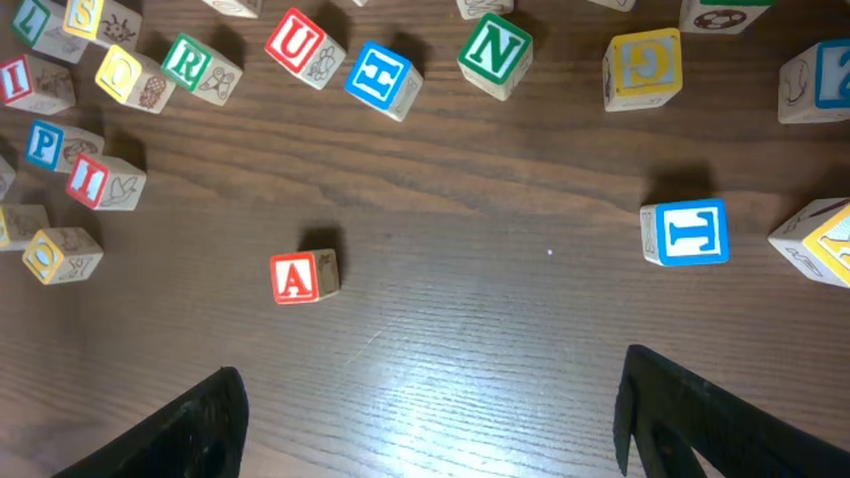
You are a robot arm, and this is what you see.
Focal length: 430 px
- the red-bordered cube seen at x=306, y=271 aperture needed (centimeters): 4
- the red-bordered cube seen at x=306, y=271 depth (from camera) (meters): 0.25
